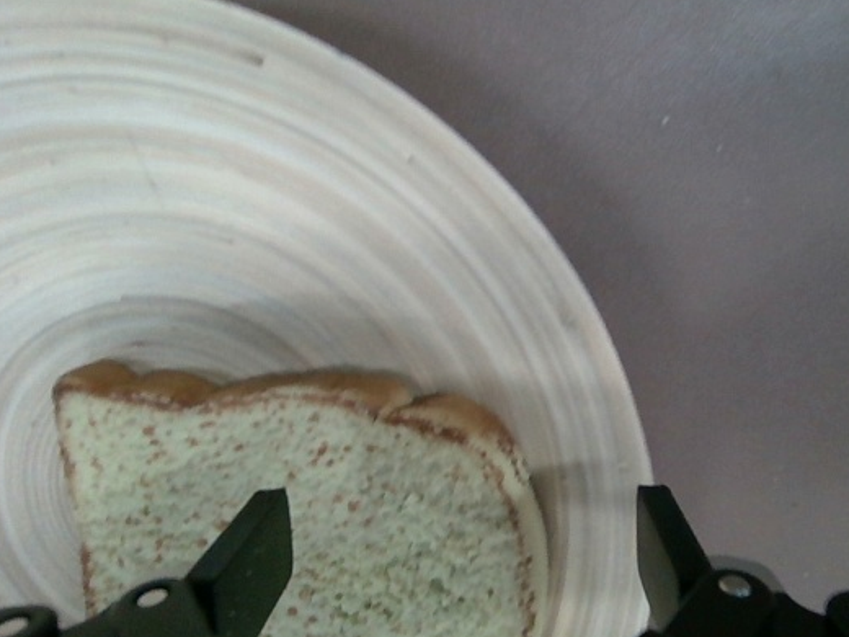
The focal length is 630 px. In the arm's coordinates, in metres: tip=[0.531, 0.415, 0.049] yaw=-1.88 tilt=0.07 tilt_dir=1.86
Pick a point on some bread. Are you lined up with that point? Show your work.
Bread: at (415, 518)
Spot straight below the gripper: (468, 481)
Gap right in the picture ~ -0.015 m
Gap up in the picture ~ -0.012 m
Picture right, in the arm's axes = (cos(yaw), sin(yaw)) = (cos(-1.88), sin(-1.88)) = (-0.304, -0.953)
Picture up, in the arm's axes = (-sin(yaw), cos(yaw)) = (0.953, -0.304)
Move = gap right * picture right + gap up * picture up = -0.015 * (-0.304, -0.953) + (-0.012) * (0.953, -0.304) = (-0.007, 0.018) m
New position = tip + move = (0.531, 0.415) + (-0.007, 0.018) = (0.524, 0.433) m
Distance to move = sqrt((-0.007)**2 + 0.018**2) = 0.019 m
Lined up (within 0.02 m)? 0.019 < 0.02, so yes
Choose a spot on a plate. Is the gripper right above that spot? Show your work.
Plate: at (216, 200)
Spot straight below the gripper: (468, 481)
Gap right in the picture ~ -0.071 m
Gap up in the picture ~ 0.077 m
Picture right, in the arm's axes = (cos(yaw), sin(yaw)) = (cos(-1.88), sin(-1.88)) = (-0.304, -0.953)
Picture up, in the arm's axes = (-sin(yaw), cos(yaw)) = (0.953, -0.304)
Move = gap right * picture right + gap up * picture up = -0.071 * (-0.304, -0.953) + 0.077 * (0.953, -0.304) = (0.095, 0.044) m
New position = tip + move = (0.531, 0.415) + (0.095, 0.044) = (0.626, 0.459) m
Distance to move = sqrt(0.095**2 + 0.044**2) = 0.105 m
Lined up (within 0.02 m)? 0.105 >= 0.02, so no
